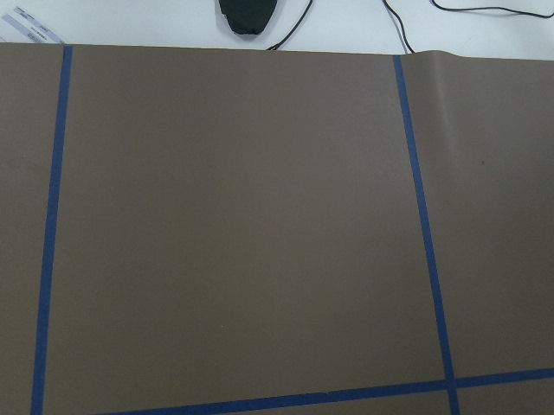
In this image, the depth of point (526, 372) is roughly 42.9 cm.
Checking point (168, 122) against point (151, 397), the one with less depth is point (151, 397).
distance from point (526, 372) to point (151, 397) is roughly 38.9 cm
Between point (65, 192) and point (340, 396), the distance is 34.6 cm.
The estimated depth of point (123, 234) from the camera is 40.8 cm.
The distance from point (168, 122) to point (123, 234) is 13.3 cm.
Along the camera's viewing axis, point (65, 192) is 41.1 cm out.
